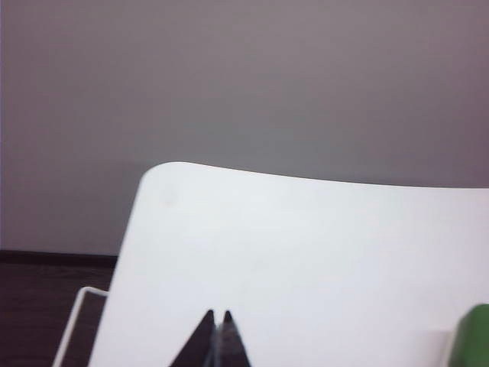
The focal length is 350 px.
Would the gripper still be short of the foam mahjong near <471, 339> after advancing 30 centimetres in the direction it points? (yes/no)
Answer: No.
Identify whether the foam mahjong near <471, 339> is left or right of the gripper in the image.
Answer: Should be right.
